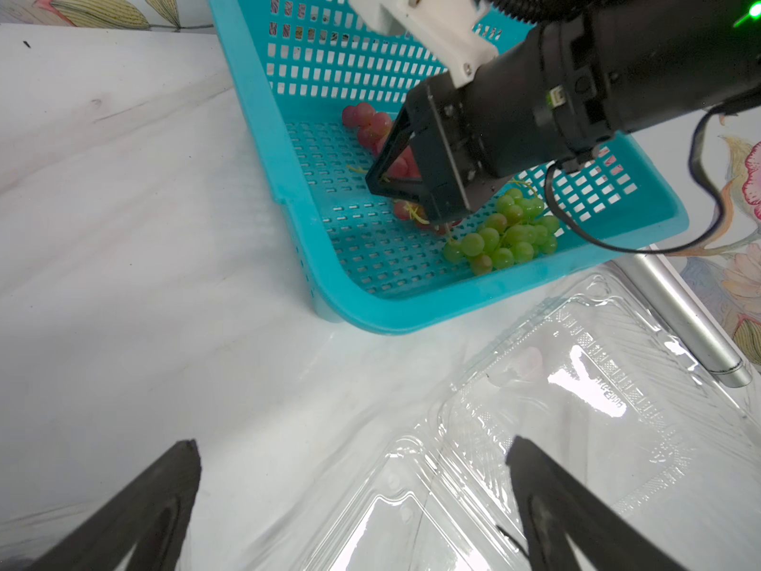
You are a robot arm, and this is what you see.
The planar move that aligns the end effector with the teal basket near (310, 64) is 3.8 centimeters left and 11.7 centimeters up.
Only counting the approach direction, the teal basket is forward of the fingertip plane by 25.7 centimeters.
